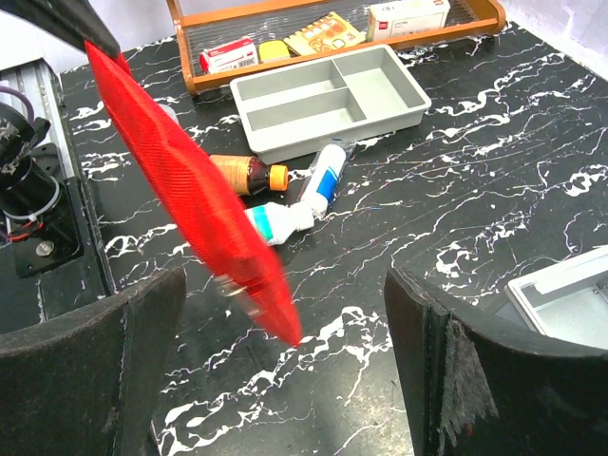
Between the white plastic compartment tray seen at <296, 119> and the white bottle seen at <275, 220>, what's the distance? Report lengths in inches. 7.7 in
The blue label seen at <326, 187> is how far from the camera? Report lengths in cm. 41.5 cm
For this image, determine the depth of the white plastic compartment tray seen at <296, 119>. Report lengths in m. 0.509 m
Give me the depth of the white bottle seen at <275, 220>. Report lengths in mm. 377 mm
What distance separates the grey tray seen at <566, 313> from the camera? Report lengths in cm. 35.2 cm
